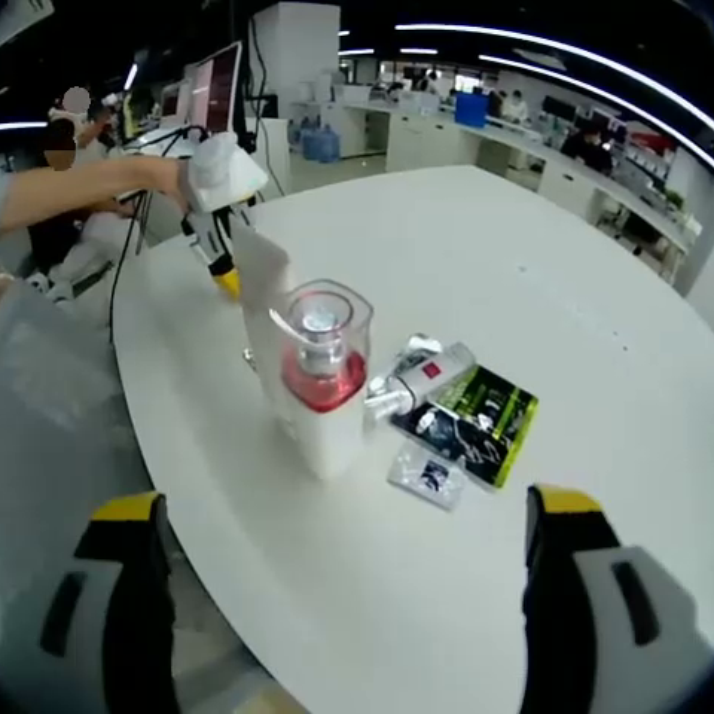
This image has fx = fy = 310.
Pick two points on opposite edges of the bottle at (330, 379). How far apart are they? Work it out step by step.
True size ≈ 4.2 cm
Edge pixels: (281, 379), (365, 379)
Size in the image = 365 - 281 = 84 px
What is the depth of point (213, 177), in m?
0.238
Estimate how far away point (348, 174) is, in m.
2.717
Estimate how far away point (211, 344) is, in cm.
33.8
